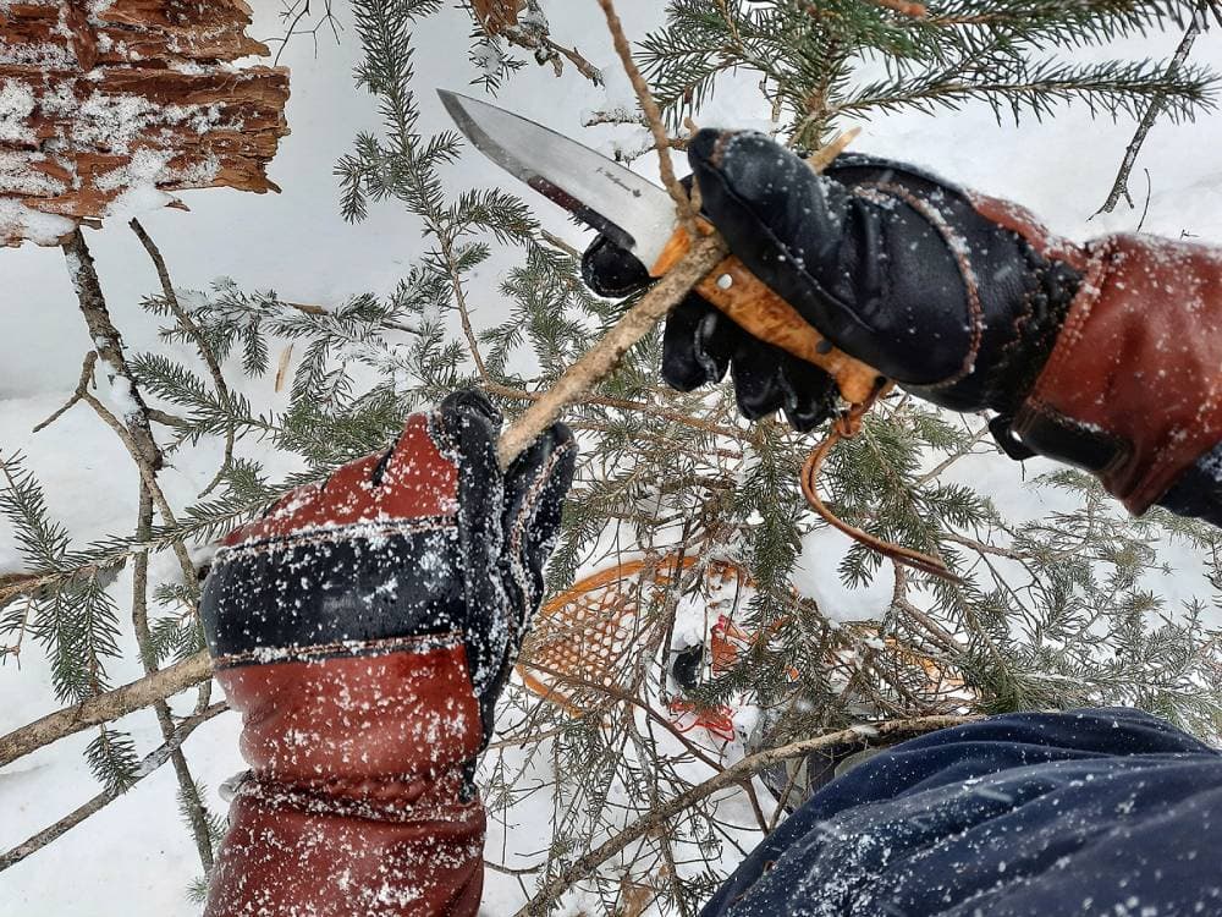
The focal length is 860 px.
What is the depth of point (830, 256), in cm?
33.8
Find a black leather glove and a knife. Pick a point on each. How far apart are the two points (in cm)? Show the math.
Black leather glove: at (863, 280), depth ≈ 34.2 cm
Knife: at (647, 229), depth ≈ 36.4 cm
Gap across the image ≈ 8.9 cm
Depth gap = 36.4 − 34.2 = 2.2 cm
Distance = √(gap across the image² + depth gap²) = √(8.9² + 2.2²) = 9.2 cm
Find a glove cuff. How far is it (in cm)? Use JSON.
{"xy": [358, 714], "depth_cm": 35.4}
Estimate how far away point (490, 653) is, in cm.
36.3
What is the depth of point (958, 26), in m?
0.345
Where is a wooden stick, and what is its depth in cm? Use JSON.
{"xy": [612, 347], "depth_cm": 37.3}
